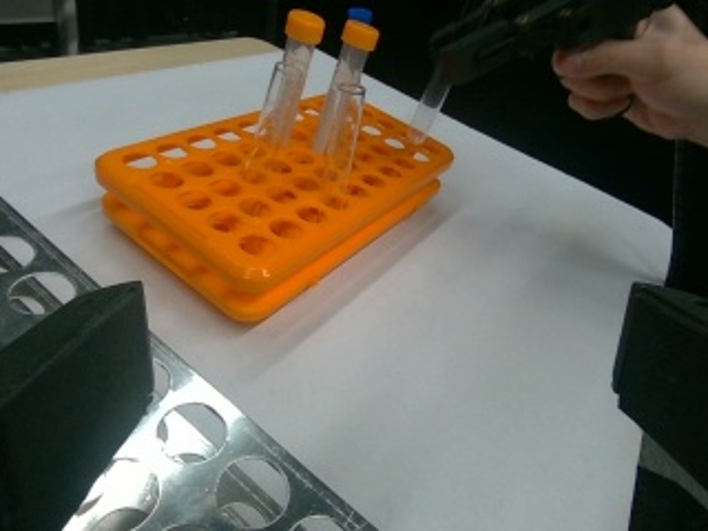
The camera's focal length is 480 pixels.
**Where along the depth axis is the spot at pixel column 306, row 164, counting from the camera?**
31.1 cm from the camera.

**depth from camera for the spot at pixel column 56, row 169**
I'd estimate 31.3 cm.

**i need the depth for the spot at pixel column 248, row 401**
I'd say 22.6 cm.

**Does the spot at pixel column 496, row 226 sit beyond the 26 cm mark from the camera?**
yes

